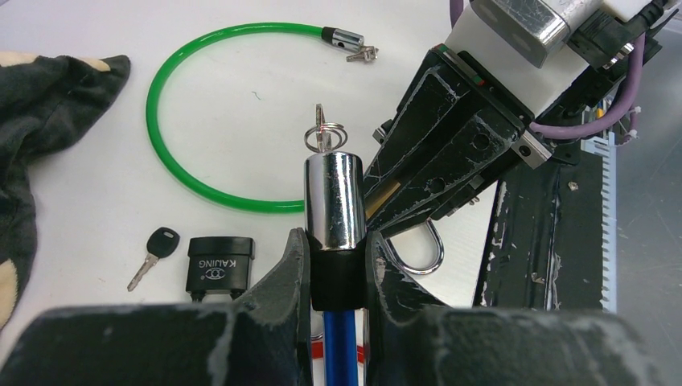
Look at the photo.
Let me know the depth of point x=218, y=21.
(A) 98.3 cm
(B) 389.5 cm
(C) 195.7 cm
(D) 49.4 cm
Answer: D
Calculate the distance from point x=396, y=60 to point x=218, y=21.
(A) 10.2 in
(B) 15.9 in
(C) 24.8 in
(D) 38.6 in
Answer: A
